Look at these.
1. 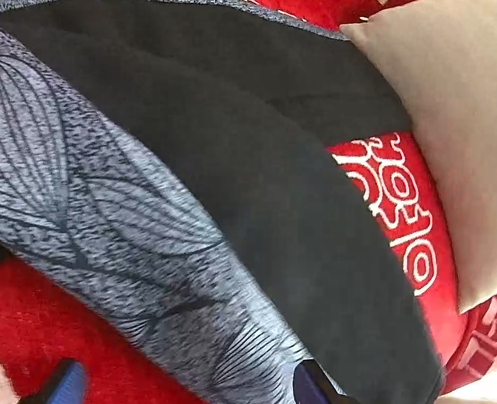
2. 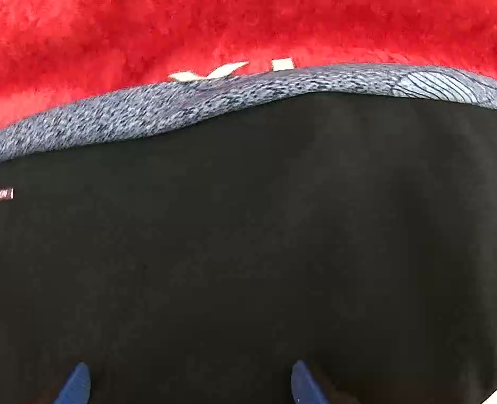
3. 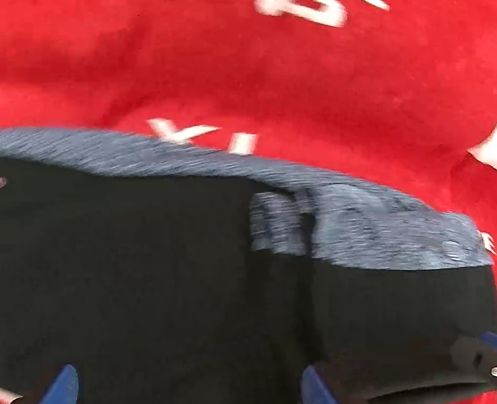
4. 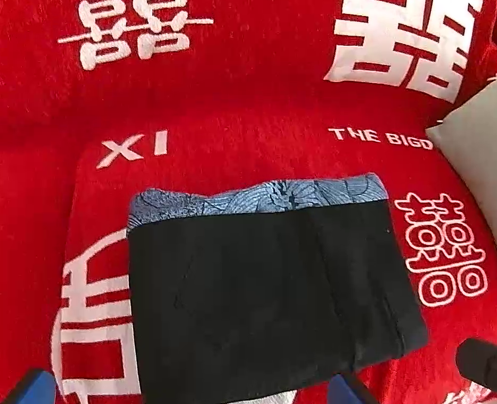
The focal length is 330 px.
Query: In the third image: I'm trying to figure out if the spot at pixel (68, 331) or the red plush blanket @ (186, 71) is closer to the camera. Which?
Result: The spot at pixel (68, 331).
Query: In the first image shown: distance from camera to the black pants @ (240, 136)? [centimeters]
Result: ~16.5 cm.
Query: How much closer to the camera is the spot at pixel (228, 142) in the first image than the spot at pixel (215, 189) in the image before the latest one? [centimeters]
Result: 6.7 cm.
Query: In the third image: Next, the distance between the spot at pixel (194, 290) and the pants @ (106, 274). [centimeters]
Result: ~5.4 cm.
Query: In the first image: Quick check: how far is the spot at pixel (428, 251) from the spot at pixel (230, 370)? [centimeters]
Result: ~25.0 cm.
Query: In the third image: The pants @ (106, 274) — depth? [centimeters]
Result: ~17.9 cm.
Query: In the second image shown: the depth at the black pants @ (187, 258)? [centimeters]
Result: ~13.7 cm.
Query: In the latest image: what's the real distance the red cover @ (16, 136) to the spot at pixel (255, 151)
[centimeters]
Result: ~34.9 cm.
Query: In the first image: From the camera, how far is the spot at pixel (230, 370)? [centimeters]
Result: ~12.6 cm.
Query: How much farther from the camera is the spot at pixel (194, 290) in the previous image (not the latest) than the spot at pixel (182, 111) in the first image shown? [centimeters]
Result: 3.4 cm.
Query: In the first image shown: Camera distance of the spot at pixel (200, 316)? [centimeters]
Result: ~12.6 cm.
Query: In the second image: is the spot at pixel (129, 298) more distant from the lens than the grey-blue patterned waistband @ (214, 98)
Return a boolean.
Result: False
